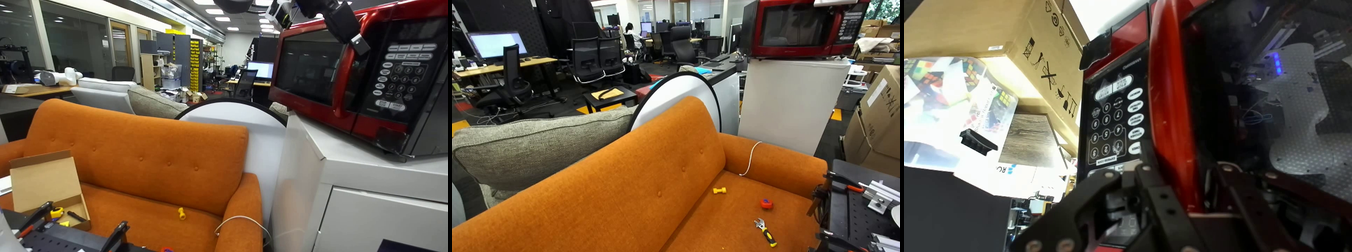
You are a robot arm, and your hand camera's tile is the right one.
nearest to cam (the large carton near (1019, 38)|the spot at pixel (1069, 112)) - the large carton near (1019, 38)
front-most of the control panel near (1114, 122), the spot at pixel (1014, 111) - the control panel near (1114, 122)
the spot at pixel (979, 114) distance from viewpoint - 76.7 centimetres
nearer of the spot at pixel (1061, 154) and the spot at pixel (1046, 195) - the spot at pixel (1061, 154)
viewer distance to the spot at pixel (1237, 171) - 12.5 centimetres
the spot at pixel (949, 201) depth value - 124.5 centimetres
the control panel near (1114, 122) ↔ the large carton near (1019, 38) distance - 67.5 centimetres
